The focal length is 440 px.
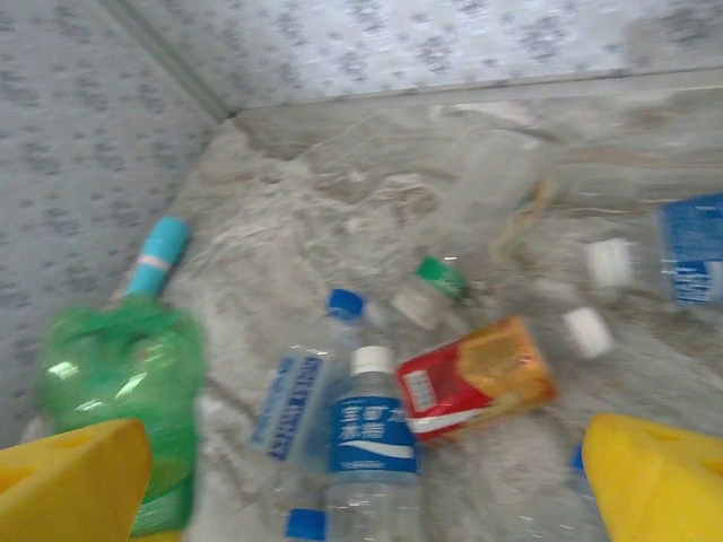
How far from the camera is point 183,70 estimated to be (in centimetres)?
69.5

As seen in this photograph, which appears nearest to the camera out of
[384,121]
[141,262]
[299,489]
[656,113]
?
[299,489]

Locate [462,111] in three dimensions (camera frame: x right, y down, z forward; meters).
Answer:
(0.106, -0.171, 0.468)

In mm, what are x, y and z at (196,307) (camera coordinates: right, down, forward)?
(-200, 43, 526)

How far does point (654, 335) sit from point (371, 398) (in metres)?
0.188

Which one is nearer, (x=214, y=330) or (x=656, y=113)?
(x=656, y=113)

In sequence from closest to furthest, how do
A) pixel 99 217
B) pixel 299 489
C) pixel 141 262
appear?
pixel 299 489
pixel 141 262
pixel 99 217

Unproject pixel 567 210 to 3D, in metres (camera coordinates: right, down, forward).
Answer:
(0.165, -0.049, 0.354)

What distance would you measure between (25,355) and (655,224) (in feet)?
2.433

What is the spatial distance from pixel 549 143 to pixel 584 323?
0.198 meters

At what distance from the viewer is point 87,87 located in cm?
61.1

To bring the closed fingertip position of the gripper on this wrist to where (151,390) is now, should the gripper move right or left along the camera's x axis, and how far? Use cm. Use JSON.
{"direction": "left", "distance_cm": 8.5}

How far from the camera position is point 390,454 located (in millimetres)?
273

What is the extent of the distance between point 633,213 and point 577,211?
3.8 cm

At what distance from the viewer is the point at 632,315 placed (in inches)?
11.59

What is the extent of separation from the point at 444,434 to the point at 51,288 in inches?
23.72

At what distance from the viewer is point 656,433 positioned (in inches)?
3.17

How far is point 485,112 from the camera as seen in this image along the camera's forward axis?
452 millimetres

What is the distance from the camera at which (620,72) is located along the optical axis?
1.332 ft

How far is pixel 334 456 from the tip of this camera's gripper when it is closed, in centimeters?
20.9

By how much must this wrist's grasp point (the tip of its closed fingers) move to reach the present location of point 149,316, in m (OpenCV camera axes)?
(-0.092, -0.016, 0.094)

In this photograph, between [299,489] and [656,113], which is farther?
[656,113]

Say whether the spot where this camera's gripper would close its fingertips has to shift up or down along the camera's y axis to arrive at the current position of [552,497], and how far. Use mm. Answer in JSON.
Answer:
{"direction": "down", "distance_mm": 103}

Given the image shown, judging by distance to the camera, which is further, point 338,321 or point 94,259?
point 94,259

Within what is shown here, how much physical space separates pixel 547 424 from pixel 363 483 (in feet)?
0.413

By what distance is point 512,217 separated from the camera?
0.325 meters

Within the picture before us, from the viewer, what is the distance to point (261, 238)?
528mm
